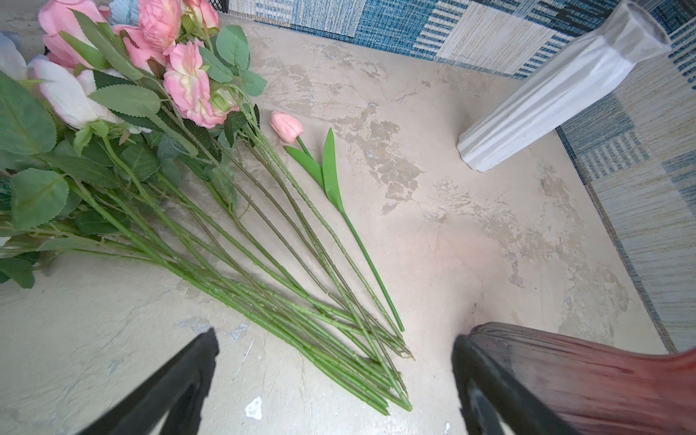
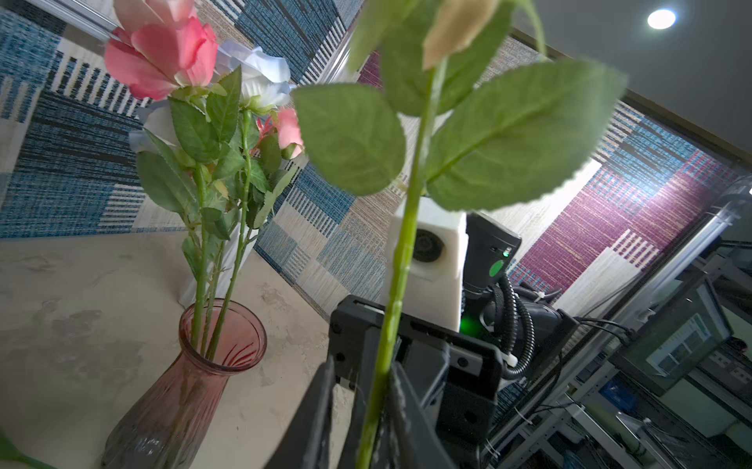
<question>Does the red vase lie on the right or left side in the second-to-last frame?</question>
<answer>right</answer>
